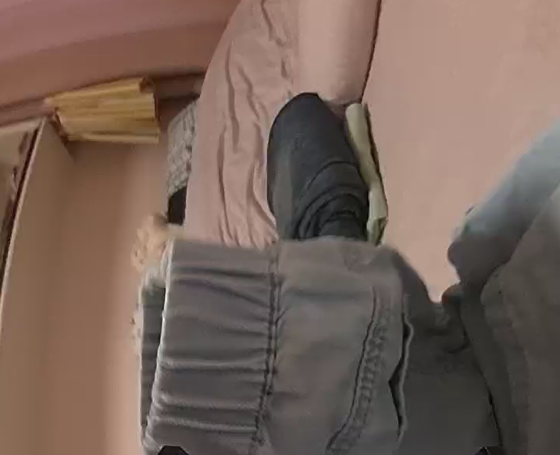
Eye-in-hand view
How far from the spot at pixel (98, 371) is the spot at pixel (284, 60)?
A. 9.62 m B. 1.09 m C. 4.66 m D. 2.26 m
B. 1.09 m

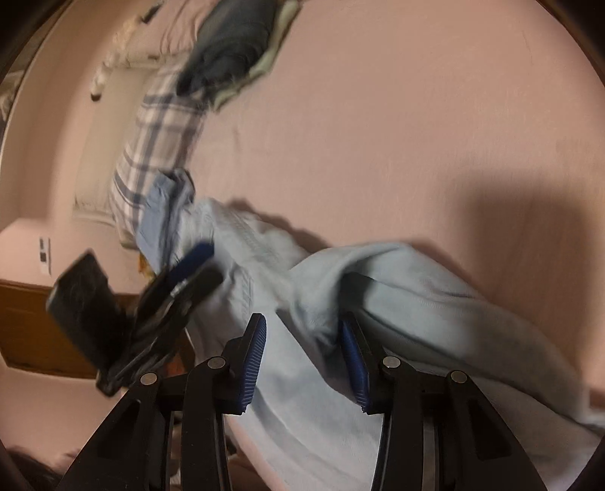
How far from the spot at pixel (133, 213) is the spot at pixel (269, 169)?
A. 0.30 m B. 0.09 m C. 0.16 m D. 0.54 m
D. 0.54 m

